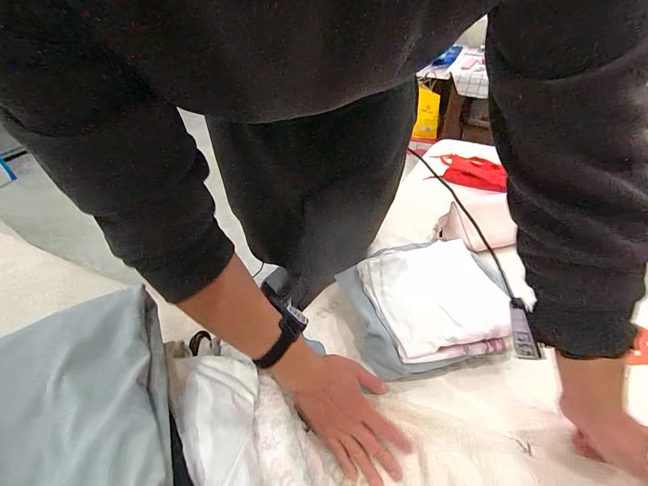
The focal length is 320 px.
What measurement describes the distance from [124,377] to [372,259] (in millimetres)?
456

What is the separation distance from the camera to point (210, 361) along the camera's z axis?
0.435m

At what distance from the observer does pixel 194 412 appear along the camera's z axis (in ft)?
1.187

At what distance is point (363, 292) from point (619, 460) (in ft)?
1.319

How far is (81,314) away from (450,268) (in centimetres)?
61.3

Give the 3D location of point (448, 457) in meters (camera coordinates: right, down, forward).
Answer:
(0.172, 0.295, 0.446)

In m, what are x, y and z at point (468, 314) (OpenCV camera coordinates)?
(0.253, 0.124, 0.567)

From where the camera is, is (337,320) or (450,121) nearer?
(337,320)

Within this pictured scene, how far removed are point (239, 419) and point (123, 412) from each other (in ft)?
0.425

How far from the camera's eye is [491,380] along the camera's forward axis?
1.735 ft

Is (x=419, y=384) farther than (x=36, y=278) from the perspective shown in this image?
No

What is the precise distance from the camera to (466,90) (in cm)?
151.2

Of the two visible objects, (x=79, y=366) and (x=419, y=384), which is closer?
(x=79, y=366)

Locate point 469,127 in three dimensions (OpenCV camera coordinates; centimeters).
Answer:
(72.8, -57.7, 162.0)

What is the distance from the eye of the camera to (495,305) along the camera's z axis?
1.907ft

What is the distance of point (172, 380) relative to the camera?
386mm

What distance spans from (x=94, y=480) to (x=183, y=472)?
69 mm

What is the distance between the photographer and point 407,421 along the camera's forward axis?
19.30 inches

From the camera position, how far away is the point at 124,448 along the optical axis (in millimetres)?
284

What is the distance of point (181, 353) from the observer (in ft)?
1.453

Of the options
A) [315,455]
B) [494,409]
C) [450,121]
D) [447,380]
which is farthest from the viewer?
[450,121]

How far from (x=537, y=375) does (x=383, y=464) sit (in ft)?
0.930

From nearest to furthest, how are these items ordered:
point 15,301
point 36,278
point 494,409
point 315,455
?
point 315,455 < point 494,409 < point 15,301 < point 36,278
